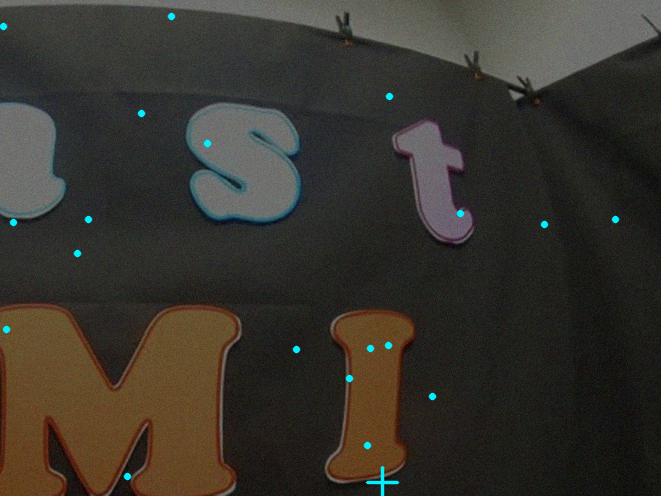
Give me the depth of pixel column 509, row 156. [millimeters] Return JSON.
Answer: {"answer_mm": 1242}
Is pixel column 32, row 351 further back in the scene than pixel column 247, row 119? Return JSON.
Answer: {"answer": false}
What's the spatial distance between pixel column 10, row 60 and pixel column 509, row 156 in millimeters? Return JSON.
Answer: {"answer_mm": 1120}
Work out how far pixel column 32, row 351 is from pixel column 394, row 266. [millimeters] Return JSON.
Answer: {"answer_mm": 622}
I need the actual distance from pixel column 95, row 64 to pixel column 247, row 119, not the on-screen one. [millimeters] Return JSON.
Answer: {"answer_mm": 292}
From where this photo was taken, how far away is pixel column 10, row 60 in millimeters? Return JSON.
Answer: {"answer_mm": 746}
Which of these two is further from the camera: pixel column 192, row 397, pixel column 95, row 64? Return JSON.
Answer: {"answer": "pixel column 95, row 64"}
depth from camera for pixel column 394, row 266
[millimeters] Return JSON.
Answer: {"answer_mm": 927}
